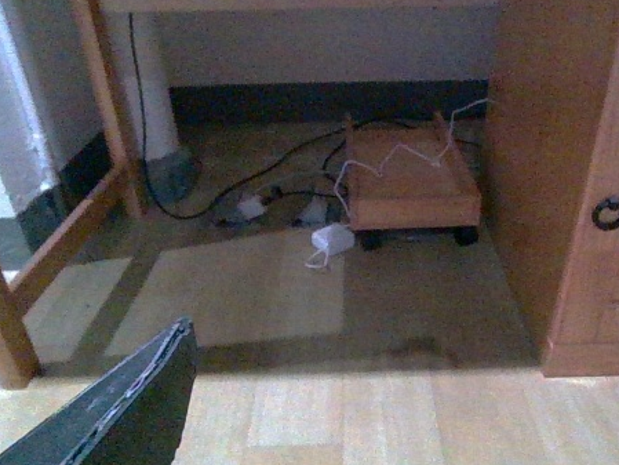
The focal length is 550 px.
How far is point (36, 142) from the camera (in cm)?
98.7
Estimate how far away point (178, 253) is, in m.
1.078
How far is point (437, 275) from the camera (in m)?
1.009
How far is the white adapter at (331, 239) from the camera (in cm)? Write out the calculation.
Physical size ≈ 7.9 cm
Edges: (315, 246), (352, 232)
Apparent size = √((352 − 315)² + (246 − 232)²) = 40 px
Distance = focal length × physical size ÷ apparent size = 550 × 7.9 ÷ 40 = 108.6 cm
